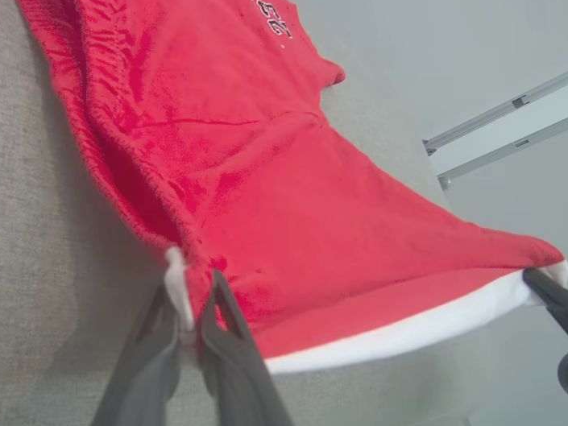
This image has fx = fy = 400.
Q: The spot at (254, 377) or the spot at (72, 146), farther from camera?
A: spot at (72, 146)
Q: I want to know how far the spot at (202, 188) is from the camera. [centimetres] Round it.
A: 18
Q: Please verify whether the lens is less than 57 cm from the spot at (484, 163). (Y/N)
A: N.
